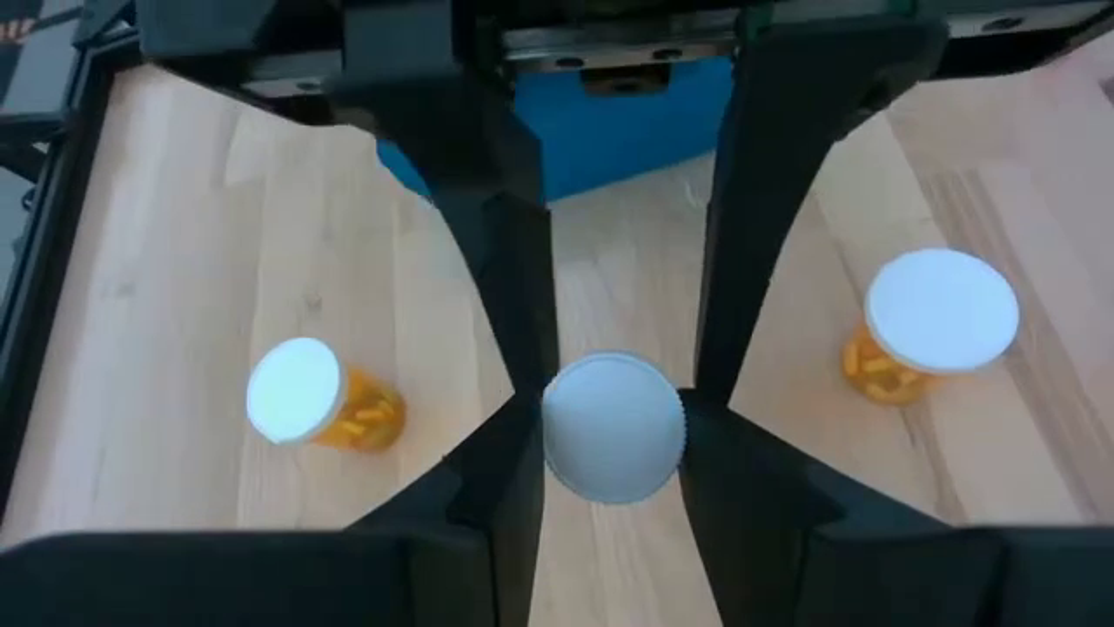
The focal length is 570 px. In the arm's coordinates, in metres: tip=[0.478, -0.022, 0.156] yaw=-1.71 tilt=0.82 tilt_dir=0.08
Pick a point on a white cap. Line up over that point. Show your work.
White cap: pixel (942, 302)
Where the gripper would land: (613, 417)
Offset right in the image ~ 0.102 m
Offset up in the image ~ 0.058 m
Image right, in the arm's axes = (cos(yaw), sin(yaw)) = (cos(-1.71), sin(-1.71)) = (-0.139, -0.990)
Image up, in the arm's axes = (-sin(yaw), cos(yaw)) = (0.990, -0.139)
Move = offset right * image right + offset up * image up = 0.102 * (-0.139, -0.990) + 0.058 * (0.990, -0.139) = (0.043, -0.109) m
New position = tip + move = (0.478, -0.022) + (0.043, -0.109) = (0.521, -0.131) m
Distance to move = sqrt(0.043**2 + (-0.109)**2) = 0.117 m
Lined up to begin with (within 0.02 m)? 0.117 >= 0.02, so no
